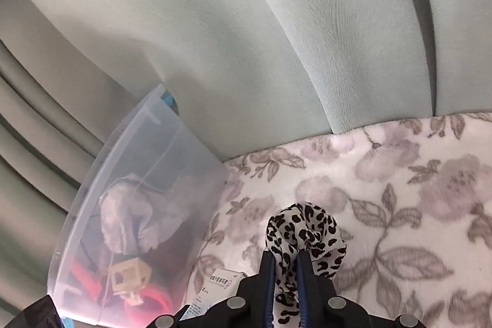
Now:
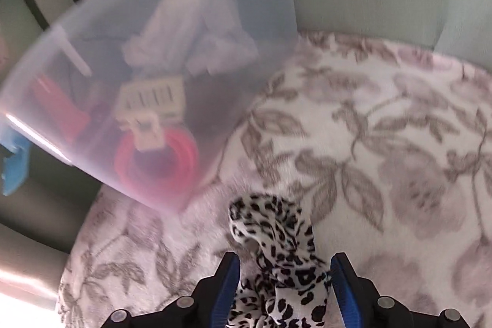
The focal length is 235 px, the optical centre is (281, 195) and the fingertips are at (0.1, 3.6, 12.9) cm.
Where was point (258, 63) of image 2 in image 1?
[196, 212]
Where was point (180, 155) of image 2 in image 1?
[156, 303]
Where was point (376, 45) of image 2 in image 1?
[282, 154]
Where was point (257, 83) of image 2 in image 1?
[202, 227]
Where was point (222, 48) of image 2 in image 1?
[152, 231]
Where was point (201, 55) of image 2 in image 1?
[145, 238]
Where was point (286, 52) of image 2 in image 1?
[216, 190]
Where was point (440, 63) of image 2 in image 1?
[340, 147]
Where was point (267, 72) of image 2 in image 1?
[207, 215]
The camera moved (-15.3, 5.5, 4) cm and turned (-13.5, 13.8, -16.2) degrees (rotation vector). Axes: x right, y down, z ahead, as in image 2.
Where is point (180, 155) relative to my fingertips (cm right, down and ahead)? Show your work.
In image 1: (156, 303)
Lens distortion: too large to triangulate
Estimated depth ≈ 16.0 cm
Right of the camera ≈ -7.5 cm
Down from the camera ≈ -3.0 cm
From the fingertips = (right, down, depth) − fingertips = (-7.5, -3.0, 16.0) − (0.1, 3.6, 12.9) = (-7.6, -6.6, 3.1) cm
Would closing now pinch that exact spot? no
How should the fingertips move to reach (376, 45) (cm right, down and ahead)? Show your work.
In image 1: (282, 154)
Lens distortion: too large to triangulate
Estimated depth ≈ 22.2 cm
Right of the camera ≈ 11.3 cm
Down from the camera ≈ -17.9 cm
From the fingertips = (right, down, depth) − fingertips = (11.3, -17.9, 22.2) − (0.1, 3.6, 12.9) = (11.2, -21.5, 9.3) cm
Would closing now pinch that exact spot? no
